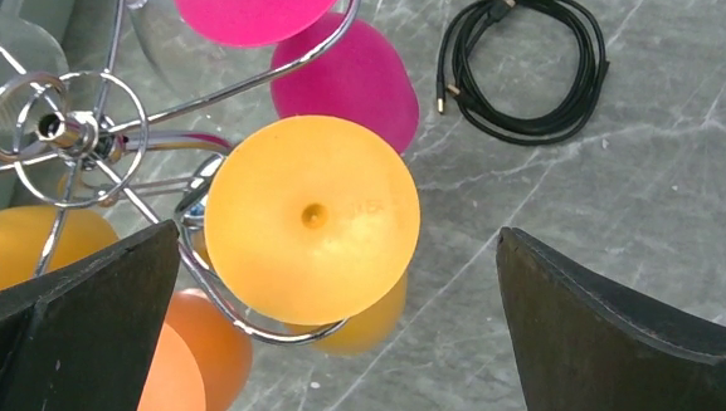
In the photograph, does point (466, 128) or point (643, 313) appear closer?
point (643, 313)

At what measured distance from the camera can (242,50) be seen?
1.810ft

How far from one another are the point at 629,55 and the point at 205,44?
43.1cm

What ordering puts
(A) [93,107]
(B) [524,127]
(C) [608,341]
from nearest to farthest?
1. (C) [608,341]
2. (A) [93,107]
3. (B) [524,127]

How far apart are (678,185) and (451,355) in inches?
10.71

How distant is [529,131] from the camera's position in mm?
525

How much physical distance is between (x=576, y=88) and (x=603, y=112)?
0.116 feet

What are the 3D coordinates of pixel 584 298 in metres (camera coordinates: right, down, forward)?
(0.038, 0.016, 0.094)

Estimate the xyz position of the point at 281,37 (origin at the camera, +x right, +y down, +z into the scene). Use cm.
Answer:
(-3.0, -6.1, 19.4)

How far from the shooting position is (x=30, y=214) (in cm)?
29.8

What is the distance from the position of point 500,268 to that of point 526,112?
1.385ft

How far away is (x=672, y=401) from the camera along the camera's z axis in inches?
2.71

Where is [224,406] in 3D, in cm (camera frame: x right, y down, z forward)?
(-7.5, 10.9, 30.3)

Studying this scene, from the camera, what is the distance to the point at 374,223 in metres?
0.194

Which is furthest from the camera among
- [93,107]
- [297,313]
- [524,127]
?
[524,127]

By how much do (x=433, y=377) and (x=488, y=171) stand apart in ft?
0.657

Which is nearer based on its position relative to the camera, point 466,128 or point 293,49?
point 293,49

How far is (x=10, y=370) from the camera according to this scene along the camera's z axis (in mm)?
79

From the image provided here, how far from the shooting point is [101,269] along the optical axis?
0.107m

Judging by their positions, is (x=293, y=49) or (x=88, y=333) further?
(x=293, y=49)

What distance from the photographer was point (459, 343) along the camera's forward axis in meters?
0.516

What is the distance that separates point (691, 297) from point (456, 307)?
0.715 feet

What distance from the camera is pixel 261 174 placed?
19.8 cm
